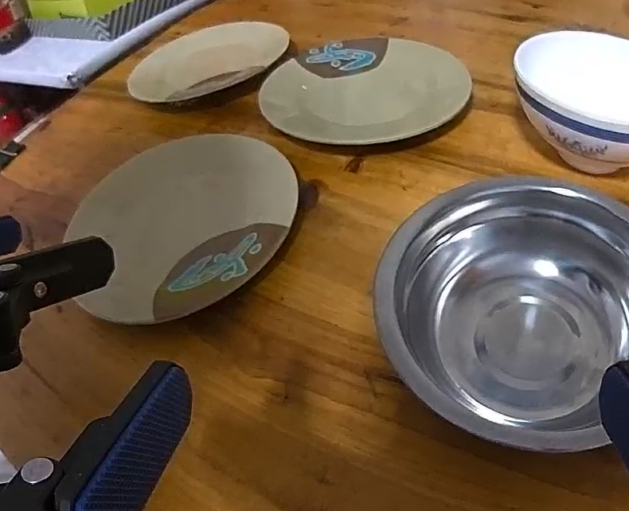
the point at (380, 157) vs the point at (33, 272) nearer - the point at (33, 272)
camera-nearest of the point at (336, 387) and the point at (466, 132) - the point at (336, 387)
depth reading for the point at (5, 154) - 40.1 centimetres
